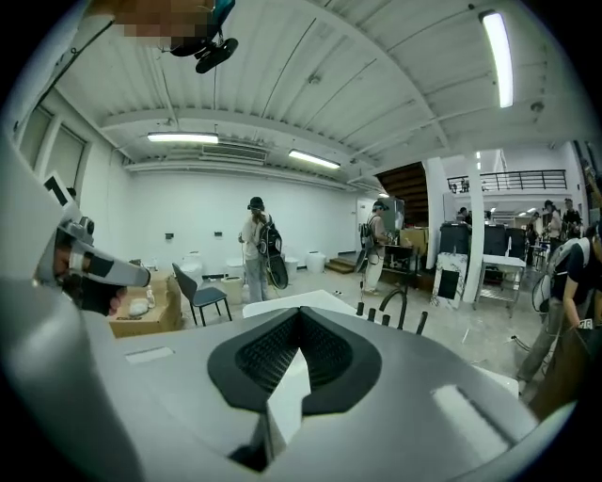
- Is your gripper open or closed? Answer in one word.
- Closed
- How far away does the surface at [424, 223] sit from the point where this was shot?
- 2.89 m
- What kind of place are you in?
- A large indoor workspace
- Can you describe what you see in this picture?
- A wide fisheye view over my gripper shows a large white room where several people, some with caps and backpack-like gear, stand among tables, a chair and boxes.
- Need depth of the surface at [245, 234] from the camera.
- 1.71 m
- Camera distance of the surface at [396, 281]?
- 2.67 m
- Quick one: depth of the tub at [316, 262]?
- 3.72 m
